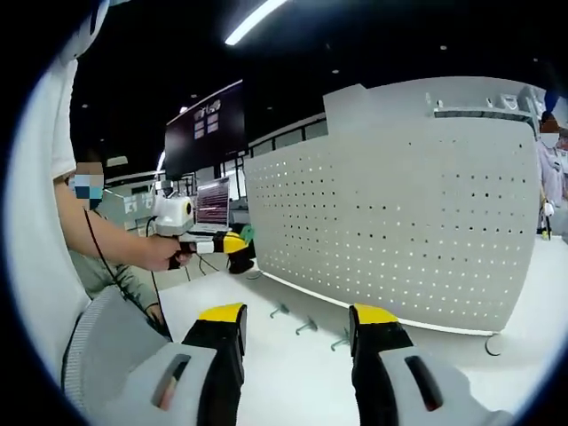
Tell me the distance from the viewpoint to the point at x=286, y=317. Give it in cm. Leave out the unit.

37.5

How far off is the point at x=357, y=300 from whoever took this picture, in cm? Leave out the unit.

36.3

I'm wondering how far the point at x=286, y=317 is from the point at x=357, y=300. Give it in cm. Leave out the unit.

16.0

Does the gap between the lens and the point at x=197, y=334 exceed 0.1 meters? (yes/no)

no

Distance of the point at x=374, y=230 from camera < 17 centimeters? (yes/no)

no

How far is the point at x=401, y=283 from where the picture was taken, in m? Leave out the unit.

0.288

